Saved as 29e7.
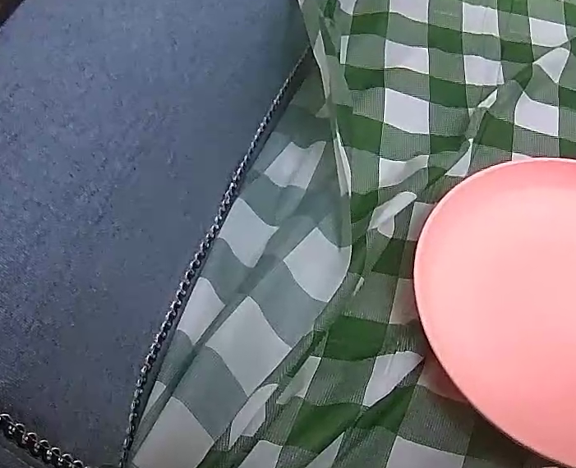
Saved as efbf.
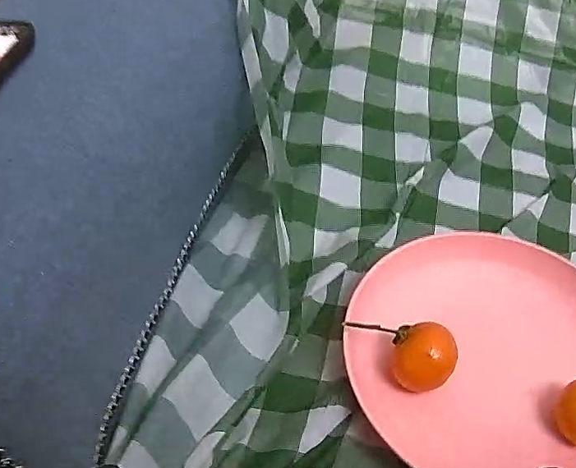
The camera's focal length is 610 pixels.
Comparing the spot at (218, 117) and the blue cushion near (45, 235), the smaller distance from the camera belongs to the blue cushion near (45, 235).
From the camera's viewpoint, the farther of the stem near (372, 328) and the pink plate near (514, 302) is the pink plate.
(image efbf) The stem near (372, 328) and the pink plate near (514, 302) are 4.7 inches apart.
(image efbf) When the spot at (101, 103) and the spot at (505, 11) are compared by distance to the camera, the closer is the spot at (101, 103).
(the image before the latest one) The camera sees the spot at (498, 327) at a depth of 11.5 inches.
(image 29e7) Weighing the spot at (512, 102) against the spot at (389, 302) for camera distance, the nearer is the spot at (389, 302).
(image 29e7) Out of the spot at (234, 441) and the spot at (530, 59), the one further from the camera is the spot at (530, 59).
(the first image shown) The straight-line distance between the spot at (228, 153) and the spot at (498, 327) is 6.4 inches.
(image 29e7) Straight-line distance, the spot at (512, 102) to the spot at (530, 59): 2.6 inches.
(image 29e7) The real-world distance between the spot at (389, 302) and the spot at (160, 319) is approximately 4.6 inches.
